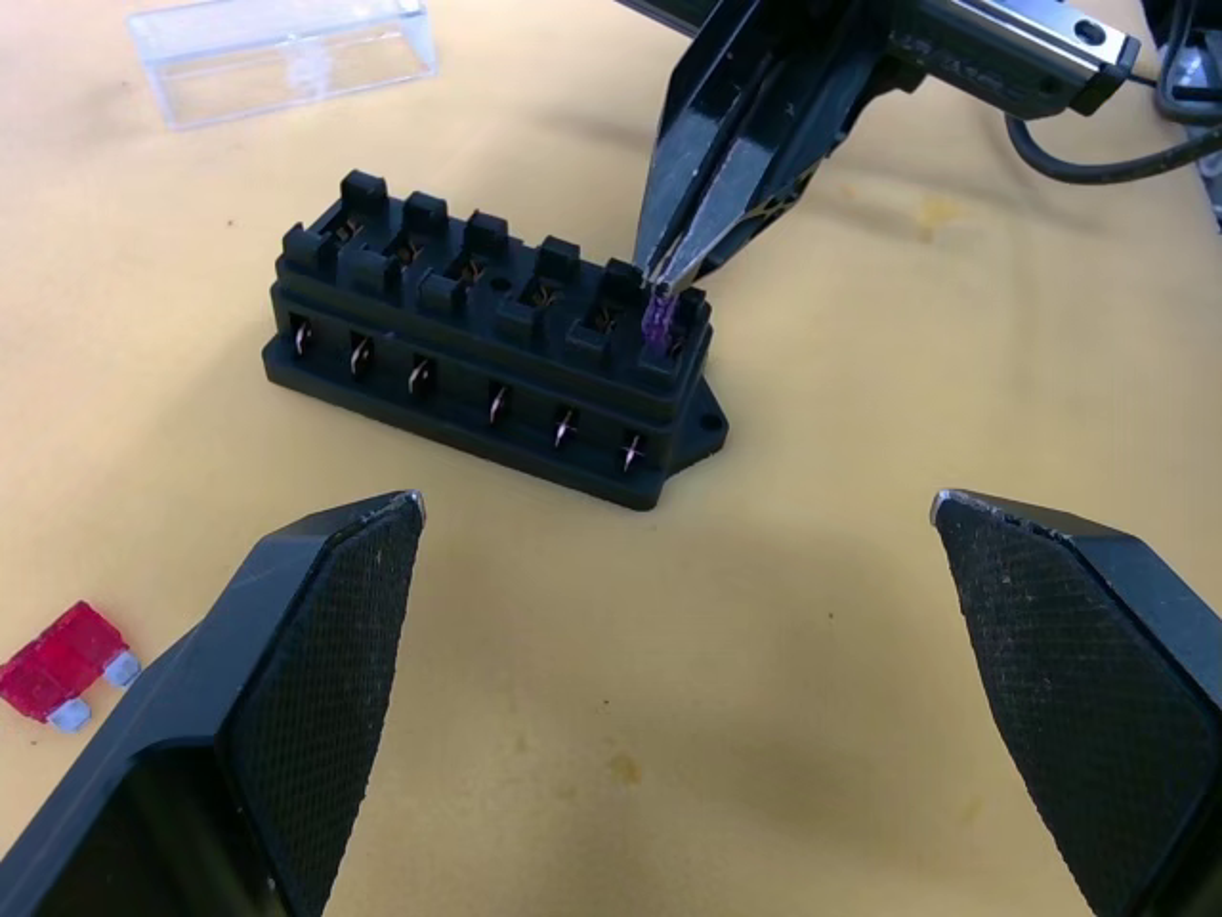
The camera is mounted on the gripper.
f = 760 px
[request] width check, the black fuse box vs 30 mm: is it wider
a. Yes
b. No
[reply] a
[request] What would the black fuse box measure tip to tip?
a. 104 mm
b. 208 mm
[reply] a
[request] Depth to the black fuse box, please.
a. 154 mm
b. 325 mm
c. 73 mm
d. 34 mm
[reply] a
